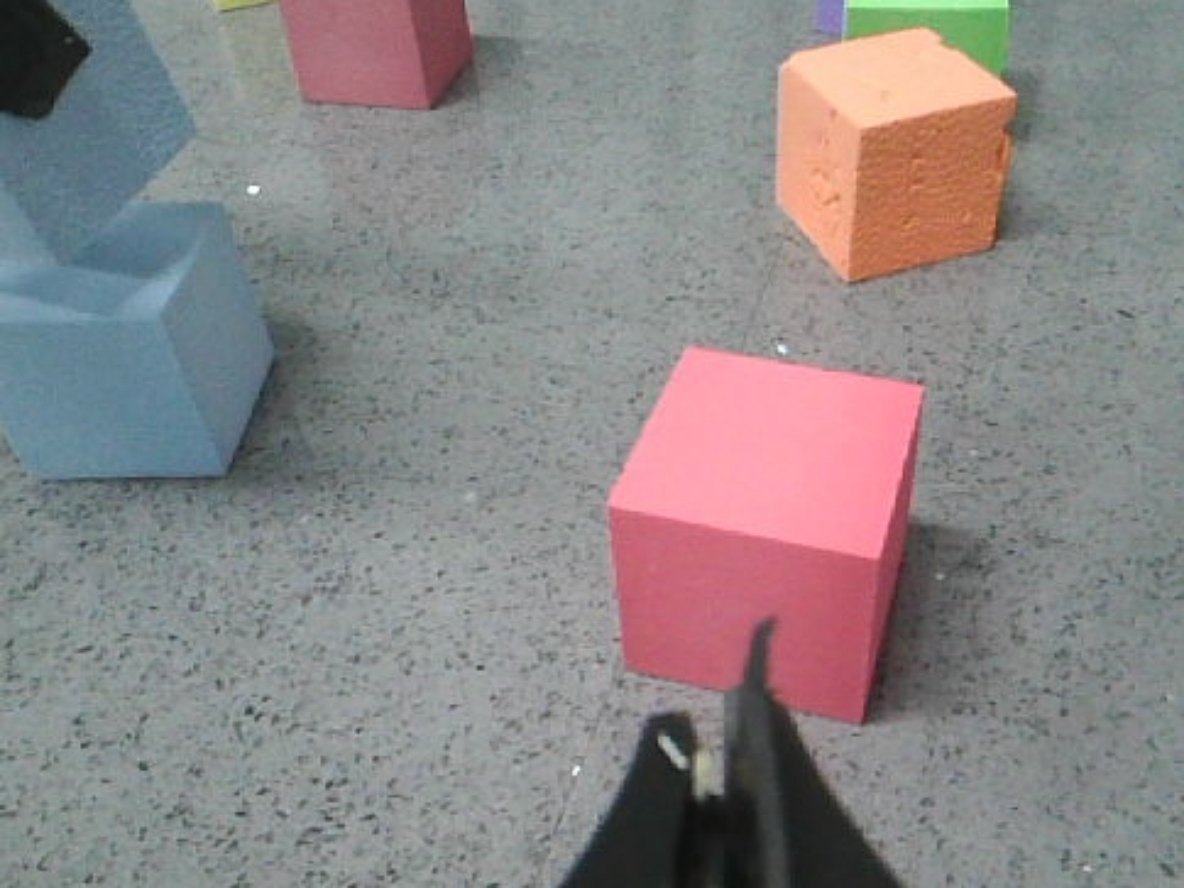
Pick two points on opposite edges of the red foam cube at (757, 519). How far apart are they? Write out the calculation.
Real span ≈ 8.1 cm
Opposite edges: (720, 689), (792, 366)
Span in pixels = √((792 − 720)² + (689 − 366)²) = 331 px
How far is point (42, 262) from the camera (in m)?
0.31
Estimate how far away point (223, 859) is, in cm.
27.2
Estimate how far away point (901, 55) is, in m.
0.43
